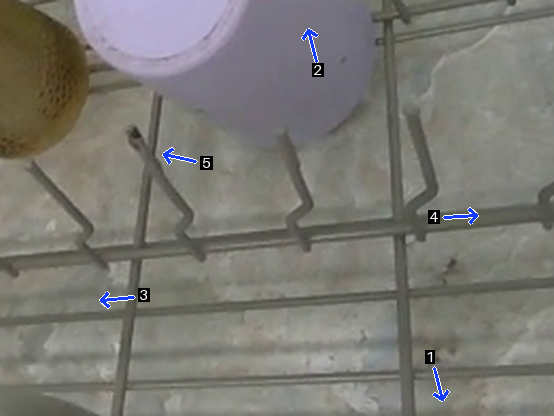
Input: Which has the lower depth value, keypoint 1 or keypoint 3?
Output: Keypoint 1.
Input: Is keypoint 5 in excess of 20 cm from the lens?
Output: Yep.
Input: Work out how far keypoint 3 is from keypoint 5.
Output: About 7.8 cm.
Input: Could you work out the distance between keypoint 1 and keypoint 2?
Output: About 14.4 cm.
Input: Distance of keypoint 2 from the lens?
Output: About 28.0 cm.
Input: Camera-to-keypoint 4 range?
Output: About 31.9 cm.
